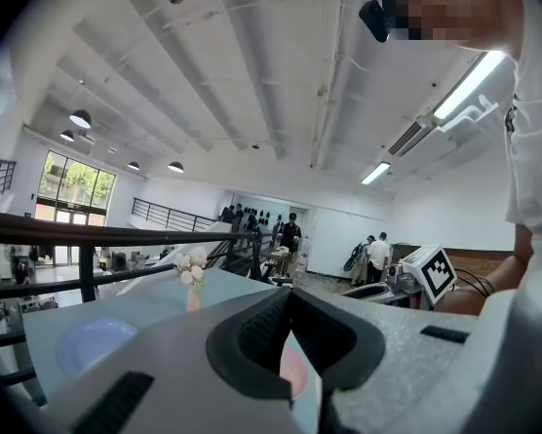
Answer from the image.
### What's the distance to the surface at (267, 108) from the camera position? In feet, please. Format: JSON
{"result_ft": 9}

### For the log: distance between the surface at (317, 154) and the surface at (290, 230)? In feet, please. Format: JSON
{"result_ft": 7}

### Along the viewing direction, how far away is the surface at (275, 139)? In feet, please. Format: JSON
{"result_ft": 13}

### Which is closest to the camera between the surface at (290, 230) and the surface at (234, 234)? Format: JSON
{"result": "surface at (234, 234)"}

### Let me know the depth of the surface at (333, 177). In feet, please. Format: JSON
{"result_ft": 15}

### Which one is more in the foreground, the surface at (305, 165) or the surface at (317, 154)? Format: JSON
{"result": "surface at (317, 154)"}

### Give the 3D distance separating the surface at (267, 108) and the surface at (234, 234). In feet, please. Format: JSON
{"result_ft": 9}

